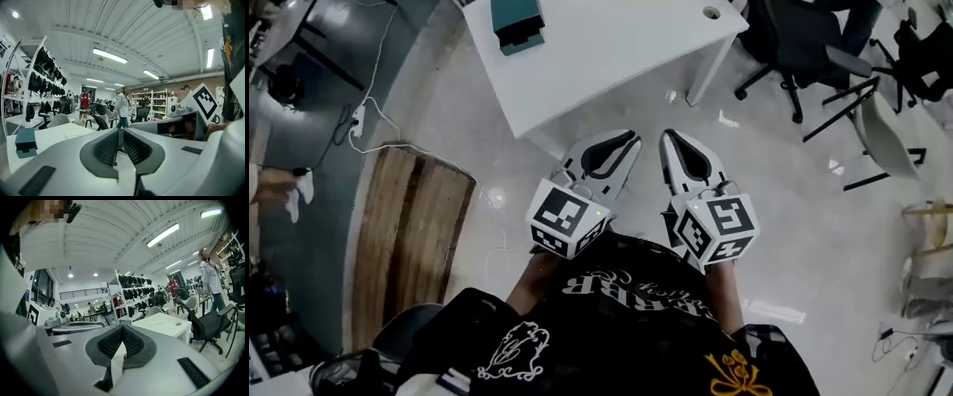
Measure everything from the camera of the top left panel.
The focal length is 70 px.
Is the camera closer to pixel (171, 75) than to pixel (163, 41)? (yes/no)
no
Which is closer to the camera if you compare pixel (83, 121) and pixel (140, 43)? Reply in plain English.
The closer one is pixel (140, 43).
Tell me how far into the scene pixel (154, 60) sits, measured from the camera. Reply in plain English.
That's 2.48 m.
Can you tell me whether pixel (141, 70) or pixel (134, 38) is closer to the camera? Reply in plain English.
pixel (134, 38)
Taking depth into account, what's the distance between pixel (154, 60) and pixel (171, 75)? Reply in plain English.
Estimated: 2.01 m.
